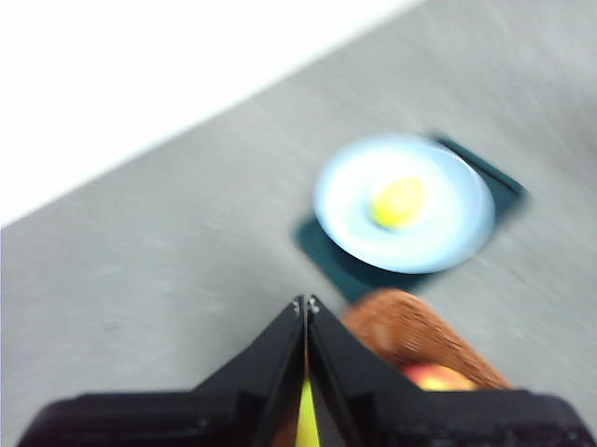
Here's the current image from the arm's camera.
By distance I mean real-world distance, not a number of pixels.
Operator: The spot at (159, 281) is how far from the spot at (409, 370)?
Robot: 0.337 m
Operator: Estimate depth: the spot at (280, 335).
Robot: 0.101 m
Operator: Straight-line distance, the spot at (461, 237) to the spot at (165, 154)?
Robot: 0.470 m
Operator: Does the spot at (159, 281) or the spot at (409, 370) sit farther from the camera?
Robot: the spot at (159, 281)
